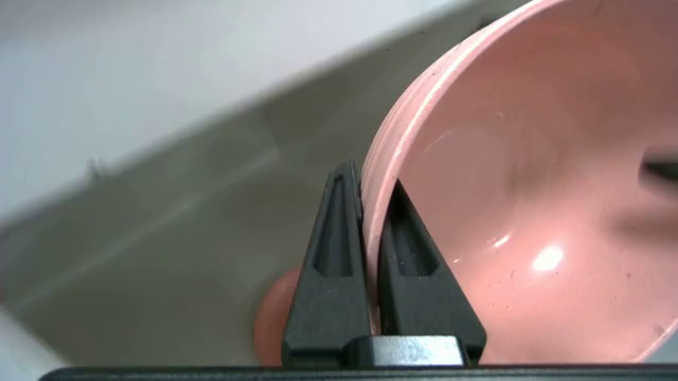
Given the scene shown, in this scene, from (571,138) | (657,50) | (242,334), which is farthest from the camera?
(242,334)

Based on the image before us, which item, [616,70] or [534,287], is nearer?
[616,70]

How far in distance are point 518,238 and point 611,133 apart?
5.9cm

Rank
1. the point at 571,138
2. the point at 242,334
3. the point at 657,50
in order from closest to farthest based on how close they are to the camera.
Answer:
the point at 657,50 < the point at 571,138 < the point at 242,334

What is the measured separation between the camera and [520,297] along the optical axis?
160 millimetres

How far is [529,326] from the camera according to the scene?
6.10 inches

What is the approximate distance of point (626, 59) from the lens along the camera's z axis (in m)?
0.125

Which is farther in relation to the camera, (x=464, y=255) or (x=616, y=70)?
(x=464, y=255)

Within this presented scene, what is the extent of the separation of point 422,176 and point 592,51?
0.075 meters

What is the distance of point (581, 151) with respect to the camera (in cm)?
15.6

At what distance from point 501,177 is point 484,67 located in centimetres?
5.7

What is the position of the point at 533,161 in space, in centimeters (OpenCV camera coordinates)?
(9.1, -1.6, 16.0)

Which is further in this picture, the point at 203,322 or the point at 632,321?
the point at 203,322

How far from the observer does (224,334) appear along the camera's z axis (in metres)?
0.376

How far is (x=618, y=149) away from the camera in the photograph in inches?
5.85

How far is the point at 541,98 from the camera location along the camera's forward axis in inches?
5.65

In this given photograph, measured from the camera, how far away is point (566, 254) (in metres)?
0.164

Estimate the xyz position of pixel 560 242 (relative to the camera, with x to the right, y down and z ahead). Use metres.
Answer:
(0.107, 0.022, 0.165)

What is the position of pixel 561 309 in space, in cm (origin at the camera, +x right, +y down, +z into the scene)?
(10.3, 5.2, 15.7)

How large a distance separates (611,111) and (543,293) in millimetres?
84

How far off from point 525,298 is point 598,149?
74 millimetres

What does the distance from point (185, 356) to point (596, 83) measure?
1.353 feet

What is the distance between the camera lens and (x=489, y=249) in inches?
6.56
